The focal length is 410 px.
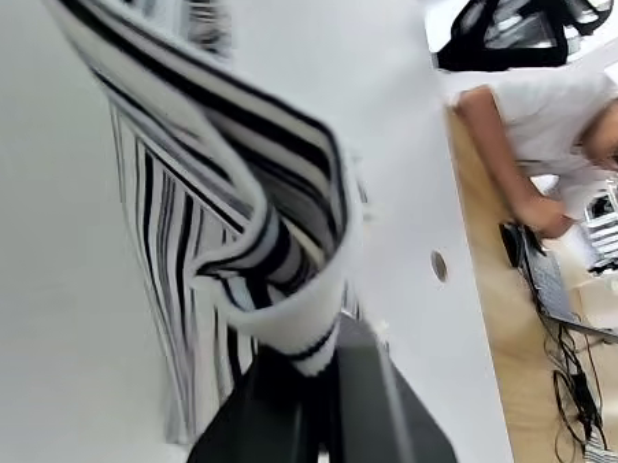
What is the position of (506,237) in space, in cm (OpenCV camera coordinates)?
(38.7, 1.2, 79.3)

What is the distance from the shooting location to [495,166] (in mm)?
858

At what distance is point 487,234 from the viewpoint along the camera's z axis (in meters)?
0.720

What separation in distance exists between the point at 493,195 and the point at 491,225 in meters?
0.102

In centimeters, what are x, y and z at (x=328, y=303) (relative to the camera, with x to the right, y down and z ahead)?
(0.3, 1.2, 6.5)

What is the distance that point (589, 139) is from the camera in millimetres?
901

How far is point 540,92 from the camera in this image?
890mm

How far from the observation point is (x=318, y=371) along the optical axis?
0.066m

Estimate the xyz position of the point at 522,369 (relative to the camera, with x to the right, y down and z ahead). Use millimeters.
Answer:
(342, 219, 625)

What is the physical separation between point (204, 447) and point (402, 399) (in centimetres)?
3.1

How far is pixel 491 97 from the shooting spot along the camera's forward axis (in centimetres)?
85.3

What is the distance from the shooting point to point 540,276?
0.843 m

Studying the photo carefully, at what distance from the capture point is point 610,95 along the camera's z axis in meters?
0.892

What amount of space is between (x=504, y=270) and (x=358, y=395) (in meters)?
0.752

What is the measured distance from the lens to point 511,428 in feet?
1.729
